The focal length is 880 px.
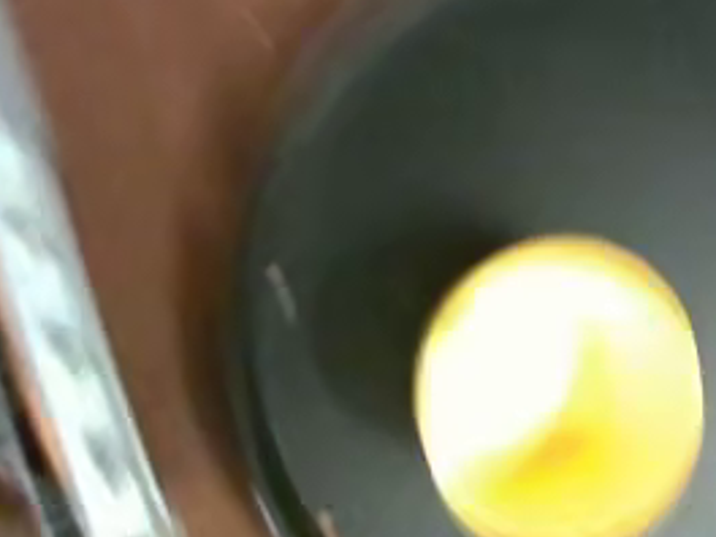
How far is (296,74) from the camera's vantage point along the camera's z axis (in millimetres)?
360

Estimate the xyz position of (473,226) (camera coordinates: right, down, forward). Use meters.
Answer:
(0.050, -0.018, 0.378)

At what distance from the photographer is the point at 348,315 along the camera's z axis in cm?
37.1

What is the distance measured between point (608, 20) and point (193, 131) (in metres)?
0.183

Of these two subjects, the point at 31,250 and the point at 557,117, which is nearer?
the point at 31,250

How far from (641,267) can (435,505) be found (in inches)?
5.57

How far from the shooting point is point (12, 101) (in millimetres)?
338

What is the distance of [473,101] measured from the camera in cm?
37.3

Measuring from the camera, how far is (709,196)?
39.7 centimetres

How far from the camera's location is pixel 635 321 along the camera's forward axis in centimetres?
36.8

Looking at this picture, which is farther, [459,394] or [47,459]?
[459,394]

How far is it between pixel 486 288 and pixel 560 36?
11.2 cm

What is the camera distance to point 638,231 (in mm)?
392

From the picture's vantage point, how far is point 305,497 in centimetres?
37.5

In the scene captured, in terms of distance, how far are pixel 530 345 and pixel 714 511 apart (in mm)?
129

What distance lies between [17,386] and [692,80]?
1.022 ft

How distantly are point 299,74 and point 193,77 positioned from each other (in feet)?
0.137

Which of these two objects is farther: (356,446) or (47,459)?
(356,446)

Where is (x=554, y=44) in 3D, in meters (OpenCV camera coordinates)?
(0.084, -0.095, 0.377)

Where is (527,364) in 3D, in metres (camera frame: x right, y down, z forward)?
(0.075, 0.042, 0.384)

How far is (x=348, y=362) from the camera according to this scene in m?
0.373
